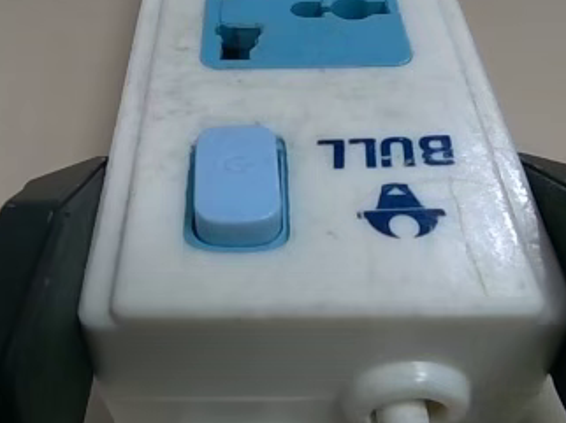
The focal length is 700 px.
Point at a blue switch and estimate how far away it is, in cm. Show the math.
Location: (238, 186)
Endpoints: (188, 187), (287, 187)
Apparent size = 287 - 188 = 99 px
Actual size ≈ 1.2 cm
Depth = focal length × actual size / apparent size = 700 × 1.2 / 99 = 8.5 cm
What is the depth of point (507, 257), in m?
0.079
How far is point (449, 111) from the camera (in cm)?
9.6
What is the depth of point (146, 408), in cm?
9.0
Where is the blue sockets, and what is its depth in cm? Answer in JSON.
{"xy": [297, 11], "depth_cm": 12.0}
